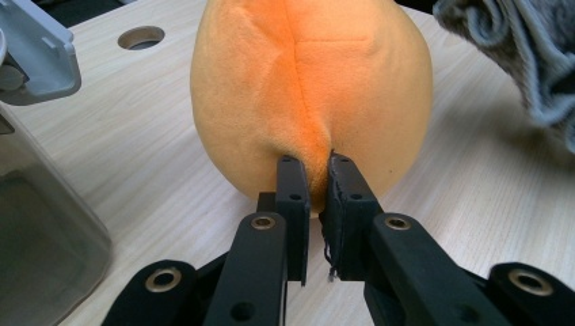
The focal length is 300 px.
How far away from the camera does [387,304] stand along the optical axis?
6.9cm

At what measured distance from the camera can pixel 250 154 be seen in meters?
0.106

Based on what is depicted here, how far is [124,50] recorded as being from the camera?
0.304m

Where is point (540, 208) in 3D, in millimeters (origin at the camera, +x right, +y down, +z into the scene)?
(166, 30, 192)

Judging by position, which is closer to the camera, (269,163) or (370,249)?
(370,249)

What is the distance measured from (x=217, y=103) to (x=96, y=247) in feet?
0.371

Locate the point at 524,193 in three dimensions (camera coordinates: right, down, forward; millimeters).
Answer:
(161, 21, 199)

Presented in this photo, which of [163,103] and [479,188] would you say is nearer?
[479,188]

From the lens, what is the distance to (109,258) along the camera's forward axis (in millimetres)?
169

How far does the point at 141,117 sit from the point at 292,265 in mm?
213

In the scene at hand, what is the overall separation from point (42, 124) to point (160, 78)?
0.331ft

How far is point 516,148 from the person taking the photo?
22.4 centimetres

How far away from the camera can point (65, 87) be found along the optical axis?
0.111 meters

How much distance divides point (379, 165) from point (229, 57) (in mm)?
70

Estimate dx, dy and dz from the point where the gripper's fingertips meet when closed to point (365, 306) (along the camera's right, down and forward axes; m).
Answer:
(0.032, 0.068, 0.042)

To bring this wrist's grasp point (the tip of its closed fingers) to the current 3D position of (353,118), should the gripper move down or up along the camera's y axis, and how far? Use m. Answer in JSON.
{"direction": "up", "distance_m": 0.022}

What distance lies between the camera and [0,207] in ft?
0.330

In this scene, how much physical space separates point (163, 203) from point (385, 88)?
157 millimetres

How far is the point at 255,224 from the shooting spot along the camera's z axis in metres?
0.072

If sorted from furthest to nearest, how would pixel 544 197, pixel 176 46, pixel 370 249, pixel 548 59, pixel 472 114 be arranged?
pixel 176 46 > pixel 472 114 > pixel 544 197 > pixel 548 59 > pixel 370 249

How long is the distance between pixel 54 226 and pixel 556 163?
1.021 feet

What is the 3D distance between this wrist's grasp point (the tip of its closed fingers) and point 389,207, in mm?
100

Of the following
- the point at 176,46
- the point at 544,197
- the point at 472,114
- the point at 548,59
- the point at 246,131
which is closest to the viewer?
the point at 246,131

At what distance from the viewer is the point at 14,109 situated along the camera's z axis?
0.248m

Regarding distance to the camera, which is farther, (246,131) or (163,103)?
(163,103)

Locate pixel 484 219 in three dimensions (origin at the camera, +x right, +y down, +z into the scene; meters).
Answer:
(0.126, 0.036, 0.187)

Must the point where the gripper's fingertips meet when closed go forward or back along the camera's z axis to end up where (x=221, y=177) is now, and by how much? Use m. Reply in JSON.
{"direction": "forward", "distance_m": 0.092}
